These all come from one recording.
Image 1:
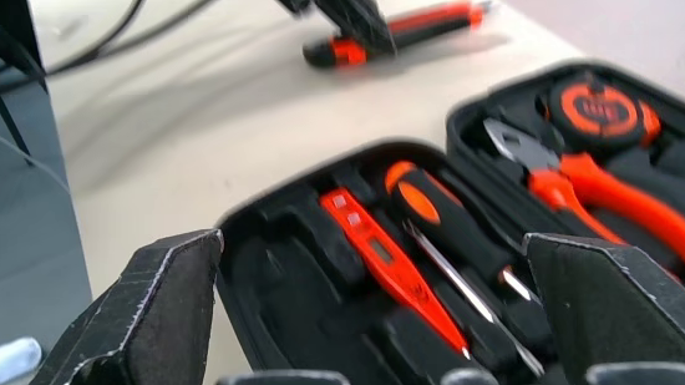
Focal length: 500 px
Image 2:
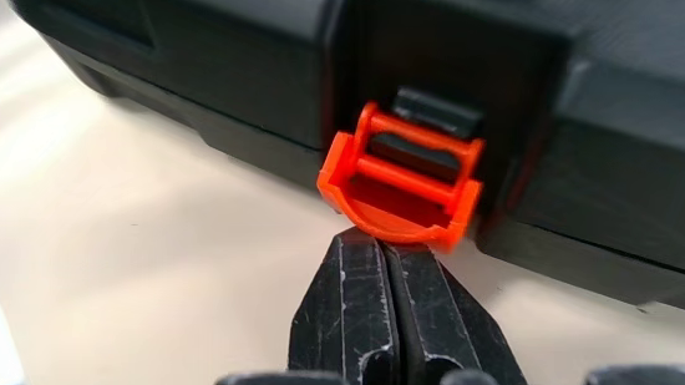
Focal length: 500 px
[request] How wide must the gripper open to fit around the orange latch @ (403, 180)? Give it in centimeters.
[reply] 3.0
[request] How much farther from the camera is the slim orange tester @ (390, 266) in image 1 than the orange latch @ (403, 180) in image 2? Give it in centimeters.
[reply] 13.8
